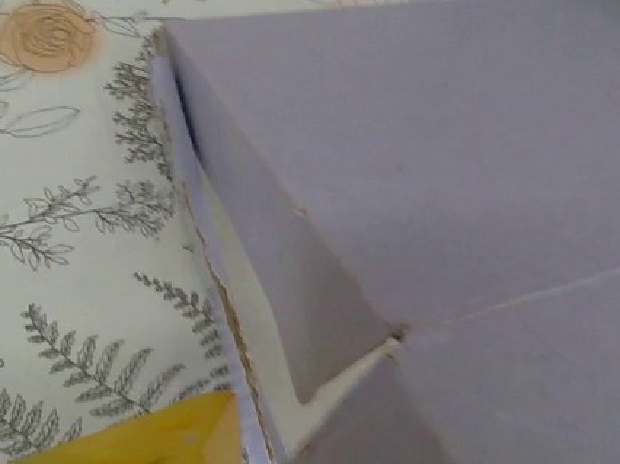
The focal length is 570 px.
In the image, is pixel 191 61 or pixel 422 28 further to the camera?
pixel 422 28

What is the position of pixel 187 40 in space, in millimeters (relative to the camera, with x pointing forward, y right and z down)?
(150, -33, -51)

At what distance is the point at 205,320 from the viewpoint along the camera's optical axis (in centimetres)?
16.5

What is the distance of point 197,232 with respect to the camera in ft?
0.560

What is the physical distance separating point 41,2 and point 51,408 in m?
0.127

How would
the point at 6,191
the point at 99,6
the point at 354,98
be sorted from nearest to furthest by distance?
the point at 354,98 < the point at 6,191 < the point at 99,6

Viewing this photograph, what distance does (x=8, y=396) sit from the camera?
0.147 metres

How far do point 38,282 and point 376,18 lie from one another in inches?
4.88

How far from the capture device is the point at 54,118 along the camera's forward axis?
0.172 meters

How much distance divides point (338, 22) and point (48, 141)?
9.3cm

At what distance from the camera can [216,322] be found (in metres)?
0.166

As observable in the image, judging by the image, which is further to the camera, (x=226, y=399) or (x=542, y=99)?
(x=542, y=99)

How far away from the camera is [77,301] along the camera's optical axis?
15.8 centimetres

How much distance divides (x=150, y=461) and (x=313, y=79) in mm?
92

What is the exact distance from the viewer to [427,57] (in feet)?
0.483

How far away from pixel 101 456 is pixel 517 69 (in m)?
0.127

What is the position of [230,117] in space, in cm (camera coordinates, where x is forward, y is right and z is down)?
(12.0, -1.7, -2.4)

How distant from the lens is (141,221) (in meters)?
0.169

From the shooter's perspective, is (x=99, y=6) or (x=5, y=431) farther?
(x=99, y=6)

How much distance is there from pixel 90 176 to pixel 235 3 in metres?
0.083

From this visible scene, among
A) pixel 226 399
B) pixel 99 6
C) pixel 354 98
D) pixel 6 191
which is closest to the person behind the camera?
pixel 226 399

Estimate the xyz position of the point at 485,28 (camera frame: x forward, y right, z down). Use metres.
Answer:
(0.168, 0.053, -0.062)

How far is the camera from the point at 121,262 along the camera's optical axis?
0.164 meters
